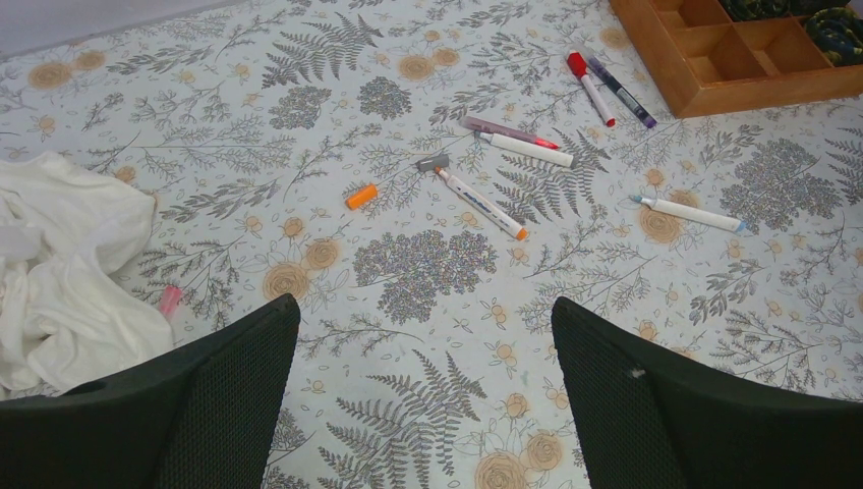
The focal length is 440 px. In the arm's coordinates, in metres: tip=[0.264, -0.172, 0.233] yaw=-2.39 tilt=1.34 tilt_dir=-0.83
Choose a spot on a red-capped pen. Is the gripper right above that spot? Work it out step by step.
Red-capped pen: pixel (589, 89)
Spot straight below the gripper: (409, 397)
Gap right in the image: about 0.196 m
Gap up in the image: about 0.338 m
Image right, in the arm's axes = (cos(yaw), sin(yaw)) = (cos(-2.39), sin(-2.39)) = (-0.731, -0.683)
Image up, in the arm's axes = (-sin(yaw), cos(yaw)) = (0.683, -0.731)
Move = gap right * image right + gap up * image up = 0.196 * (-0.731, -0.683) + 0.338 * (0.683, -0.731) = (0.088, -0.381) m
Target = tip + move = (0.264, -0.172) + (0.088, -0.381) = (0.352, -0.553) m
Length of the move = sqrt(0.088^2 + (-0.381)^2) = 0.391 m
Lined up (within 0.02 m)? 0.391 >= 0.02, so no
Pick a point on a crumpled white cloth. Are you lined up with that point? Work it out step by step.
Crumpled white cloth: pixel (71, 265)
Spot straight below the gripper: (409, 397)
Gap right in the image: about -0.242 m
Gap up in the image: about 0.075 m
Image right, in the arm's axes = (cos(yaw), sin(yaw)) = (cos(-2.39), sin(-2.39)) = (-0.731, -0.683)
Image up, in the arm's axes = (-sin(yaw), cos(yaw)) = (0.683, -0.731)
Move = gap right * image right + gap up * image up = -0.242 * (-0.731, -0.683) + 0.075 * (0.683, -0.731) = (0.228, 0.110) m
Target = tip + move = (0.264, -0.172) + (0.228, 0.110) = (0.492, -0.062) m
Length of the move = sqrt(0.228^2 + 0.110^2) = 0.253 m
Lined up (within 0.02 m)? 0.253 >= 0.02, so no
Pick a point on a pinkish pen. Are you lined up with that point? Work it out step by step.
Pinkish pen: pixel (508, 131)
Spot straight below the gripper: (409, 397)
Gap right in the image: about 0.096 m
Gap up in the image: about 0.266 m
Image right, in the arm's axes = (cos(yaw), sin(yaw)) = (cos(-2.39), sin(-2.39)) = (-0.731, -0.683)
Image up, in the arm's axes = (-sin(yaw), cos(yaw)) = (0.683, -0.731)
Move = gap right * image right + gap up * image up = 0.096 * (-0.731, -0.683) + 0.266 * (0.683, -0.731) = (0.112, -0.260) m
Target = tip + move = (0.264, -0.172) + (0.112, -0.260) = (0.376, -0.432) m
Length of the move = sqrt(0.112^2 + (-0.260)^2) = 0.283 m
Lined up (within 0.02 m)? 0.283 >= 0.02, so no
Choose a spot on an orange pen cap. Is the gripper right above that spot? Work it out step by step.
Orange pen cap: pixel (360, 196)
Spot straight below the gripper: (409, 397)
Gap right in the image: about -0.052 m
Gap up in the image: about 0.180 m
Image right, in the arm's axes = (cos(yaw), sin(yaw)) = (cos(-2.39), sin(-2.39)) = (-0.731, -0.683)
Image up, in the arm's axes = (-sin(yaw), cos(yaw)) = (0.683, -0.731)
Move = gap right * image right + gap up * image up = -0.052 * (-0.731, -0.683) + 0.180 * (0.683, -0.731) = (0.161, -0.096) m
Target = tip + move = (0.264, -0.172) + (0.161, -0.096) = (0.425, -0.268) m
Length of the move = sqrt(0.161^2 + (-0.096)^2) = 0.187 m
Lined up (within 0.02 m)? 0.187 >= 0.02, so no
